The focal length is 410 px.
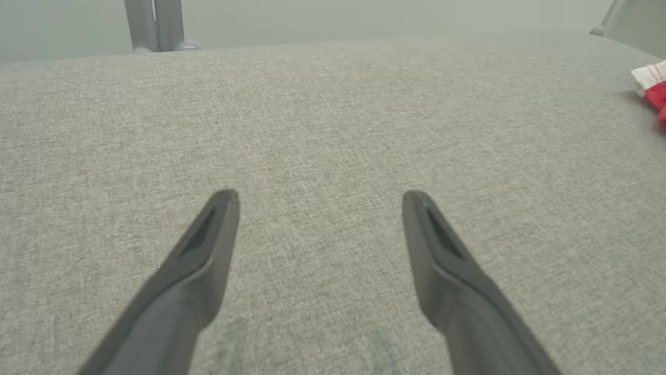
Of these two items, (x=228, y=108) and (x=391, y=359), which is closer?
(x=391, y=359)

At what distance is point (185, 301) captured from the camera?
72mm

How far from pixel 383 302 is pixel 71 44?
558 mm

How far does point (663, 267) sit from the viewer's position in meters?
0.190

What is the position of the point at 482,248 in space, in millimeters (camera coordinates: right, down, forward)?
(63, 25, 178)

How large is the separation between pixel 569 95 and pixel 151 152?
29.8 centimetres

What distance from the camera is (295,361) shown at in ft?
0.423

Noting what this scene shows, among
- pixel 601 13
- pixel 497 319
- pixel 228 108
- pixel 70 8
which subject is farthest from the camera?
pixel 601 13

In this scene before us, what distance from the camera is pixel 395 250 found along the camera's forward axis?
6.62 inches

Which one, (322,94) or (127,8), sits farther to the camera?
(127,8)

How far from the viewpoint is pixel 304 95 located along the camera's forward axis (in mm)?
256

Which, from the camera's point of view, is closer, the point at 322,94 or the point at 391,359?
the point at 391,359

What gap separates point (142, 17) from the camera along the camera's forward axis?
1.756ft

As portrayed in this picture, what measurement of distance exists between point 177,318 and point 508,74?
332 millimetres

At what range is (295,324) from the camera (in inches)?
5.41

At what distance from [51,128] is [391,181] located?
0.563ft

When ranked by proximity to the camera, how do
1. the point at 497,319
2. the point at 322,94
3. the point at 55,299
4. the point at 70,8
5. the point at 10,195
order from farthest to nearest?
the point at 70,8 → the point at 322,94 → the point at 10,195 → the point at 55,299 → the point at 497,319

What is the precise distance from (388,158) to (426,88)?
9.8 centimetres

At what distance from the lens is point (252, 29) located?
0.620m

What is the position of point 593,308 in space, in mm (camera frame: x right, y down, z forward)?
(102, 47, 165)

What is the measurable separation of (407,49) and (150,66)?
0.214 metres

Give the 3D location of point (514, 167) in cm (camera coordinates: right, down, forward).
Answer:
(9.9, -1.2, 22.7)

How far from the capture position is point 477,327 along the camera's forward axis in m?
0.072
